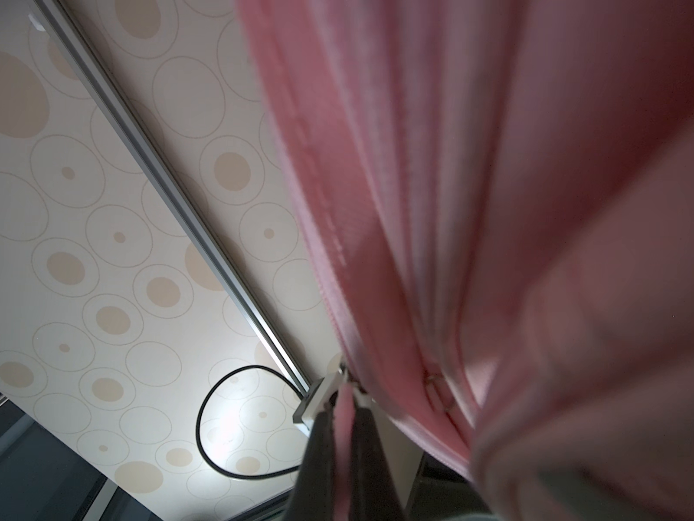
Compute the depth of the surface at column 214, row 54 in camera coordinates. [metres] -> Approximately 0.418 metres
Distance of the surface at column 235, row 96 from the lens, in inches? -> Approximately 17.3 inches
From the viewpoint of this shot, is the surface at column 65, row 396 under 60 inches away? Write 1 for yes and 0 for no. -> 1
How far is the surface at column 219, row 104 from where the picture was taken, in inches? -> Approximately 17.4 inches
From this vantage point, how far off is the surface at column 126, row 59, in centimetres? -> Approximately 40.7 centimetres
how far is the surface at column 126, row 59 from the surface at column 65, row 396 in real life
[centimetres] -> Approximately 60.9 centimetres
